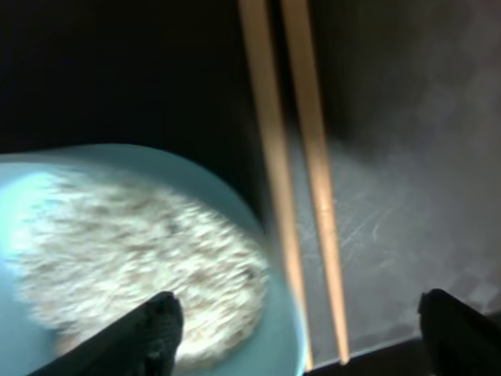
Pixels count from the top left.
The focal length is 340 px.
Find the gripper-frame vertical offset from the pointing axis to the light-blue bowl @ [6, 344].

down 3.0 cm

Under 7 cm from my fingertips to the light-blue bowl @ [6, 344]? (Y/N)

N

